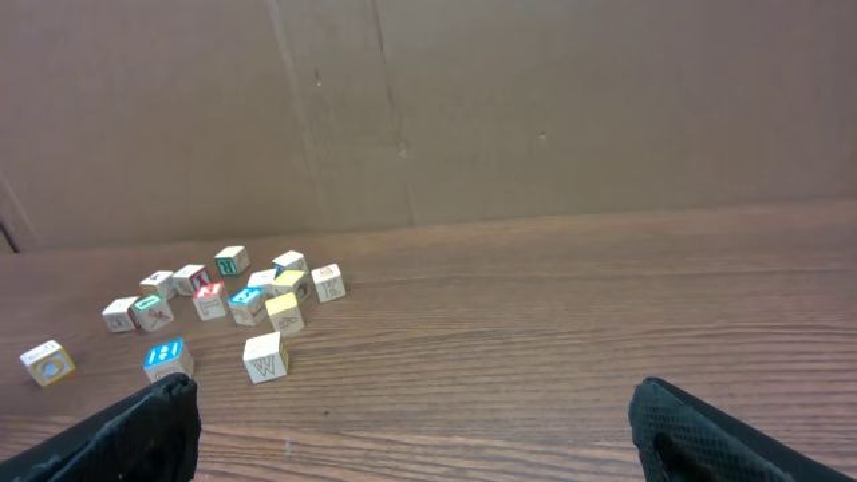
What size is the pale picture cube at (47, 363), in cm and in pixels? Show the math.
Physical size ≈ 3.8 cm
Edges: (38, 347), (57, 379)
Size in pixels = √((57 − 38)² + (379 − 347)²) = 37 px
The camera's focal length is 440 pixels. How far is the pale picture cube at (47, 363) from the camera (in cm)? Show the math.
Distance from the camera = focal length × physical size / size in pixels = 440 × 3.8 / 37 = 45.2 cm
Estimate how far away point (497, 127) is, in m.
0.578
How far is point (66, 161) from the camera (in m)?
0.755
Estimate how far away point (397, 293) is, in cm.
49.0
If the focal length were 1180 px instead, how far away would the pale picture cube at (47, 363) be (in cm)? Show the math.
Distance from the camera = focal length × physical size / size in pixels = 1180 × 3.8 / 37 = 121.2 cm
